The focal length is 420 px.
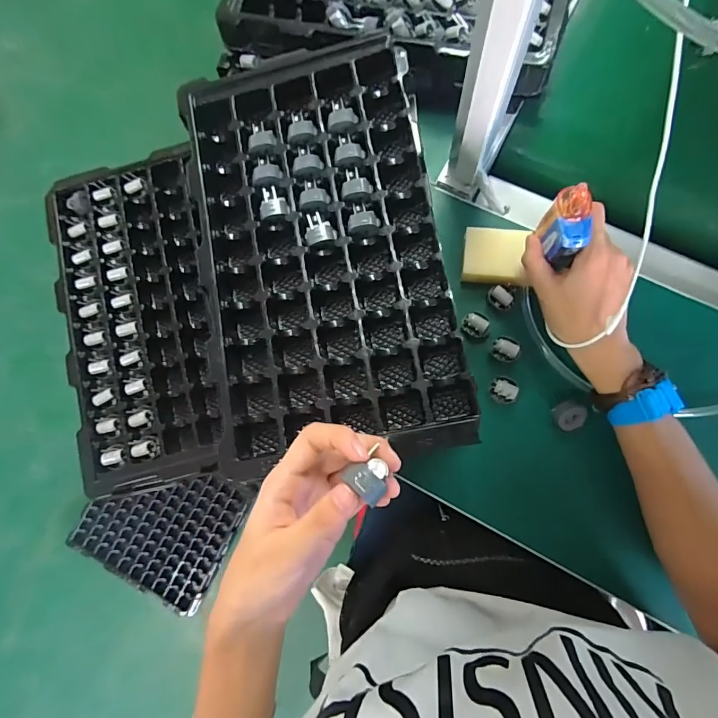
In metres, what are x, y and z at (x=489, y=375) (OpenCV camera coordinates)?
(0.132, 0.016, 0.426)

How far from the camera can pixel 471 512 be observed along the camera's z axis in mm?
419

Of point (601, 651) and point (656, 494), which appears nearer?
point (601, 651)

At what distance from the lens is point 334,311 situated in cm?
36.4

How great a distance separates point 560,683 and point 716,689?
111 mm

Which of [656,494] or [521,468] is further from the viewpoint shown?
[521,468]

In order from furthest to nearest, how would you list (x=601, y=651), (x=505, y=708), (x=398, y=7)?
(x=398, y=7)
(x=601, y=651)
(x=505, y=708)

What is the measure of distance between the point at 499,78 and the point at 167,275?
36.4 centimetres

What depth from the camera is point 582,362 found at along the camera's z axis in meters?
0.363

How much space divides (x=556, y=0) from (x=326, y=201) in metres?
0.307

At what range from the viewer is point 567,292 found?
1.167 ft

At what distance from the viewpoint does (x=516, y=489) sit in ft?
1.345

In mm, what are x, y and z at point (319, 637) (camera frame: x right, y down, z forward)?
(-50, 354, 537)

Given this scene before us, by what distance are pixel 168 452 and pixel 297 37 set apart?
1.497ft

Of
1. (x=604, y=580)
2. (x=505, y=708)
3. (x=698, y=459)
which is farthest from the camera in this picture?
(x=604, y=580)

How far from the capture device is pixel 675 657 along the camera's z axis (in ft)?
0.932

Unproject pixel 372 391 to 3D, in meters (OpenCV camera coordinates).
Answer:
(0.010, 0.025, 0.318)

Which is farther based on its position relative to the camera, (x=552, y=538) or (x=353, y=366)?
(x=552, y=538)

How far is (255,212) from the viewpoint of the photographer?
1.201ft

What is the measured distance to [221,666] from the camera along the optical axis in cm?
27.4

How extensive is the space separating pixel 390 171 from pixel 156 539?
3.977ft

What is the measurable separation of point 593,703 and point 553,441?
22.3 cm

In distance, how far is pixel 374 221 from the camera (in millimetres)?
356
